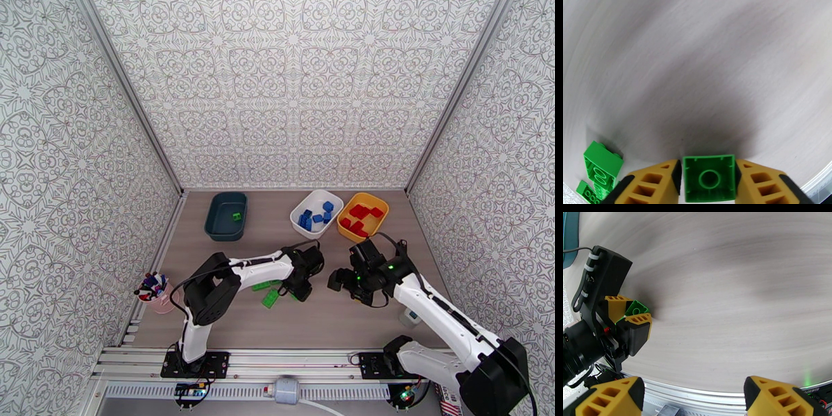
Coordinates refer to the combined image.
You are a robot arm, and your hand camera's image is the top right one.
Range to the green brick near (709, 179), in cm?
8.1 centimetres from the camera.

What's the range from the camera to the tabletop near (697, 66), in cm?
6.9 centimetres from the camera.

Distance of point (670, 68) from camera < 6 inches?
Yep.

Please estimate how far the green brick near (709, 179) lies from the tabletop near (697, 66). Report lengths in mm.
They're about 70 millimetres apart.

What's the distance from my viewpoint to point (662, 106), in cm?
Maybe 7.7 centimetres.

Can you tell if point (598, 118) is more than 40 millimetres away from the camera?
Yep.

